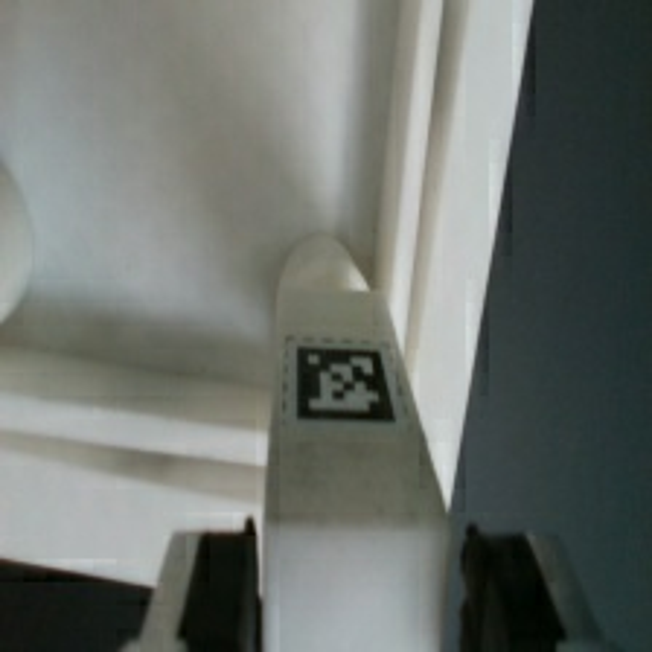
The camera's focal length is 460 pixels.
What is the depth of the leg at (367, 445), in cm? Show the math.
Physical size ≈ 2.9 cm
Opposite edges: (272, 445), (423, 445)
Size in pixels = 423 − 272 = 151 px
Distance = focal length × physical size / size in pixels = 460 × 2.9 / 151 = 8.8 cm
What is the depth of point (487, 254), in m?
0.153
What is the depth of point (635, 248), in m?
0.195
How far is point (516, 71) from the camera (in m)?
0.147
